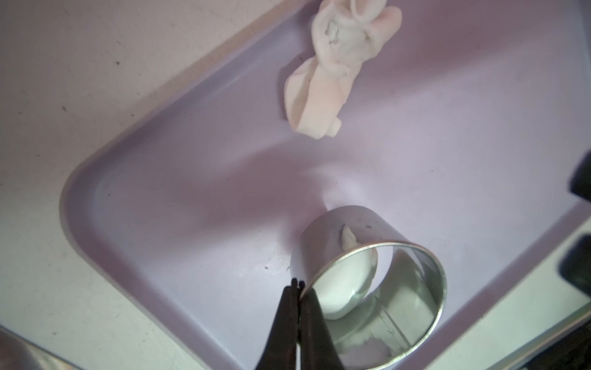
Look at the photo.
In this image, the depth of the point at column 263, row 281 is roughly 14.6 cm.
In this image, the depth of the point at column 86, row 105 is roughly 11.0 cm.
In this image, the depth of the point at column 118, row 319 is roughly 13.2 cm.
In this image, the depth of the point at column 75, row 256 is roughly 12.1 cm.
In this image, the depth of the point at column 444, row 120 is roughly 15.1 cm.
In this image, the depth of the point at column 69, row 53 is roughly 10.5 cm.
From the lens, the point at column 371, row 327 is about 12.4 cm away.
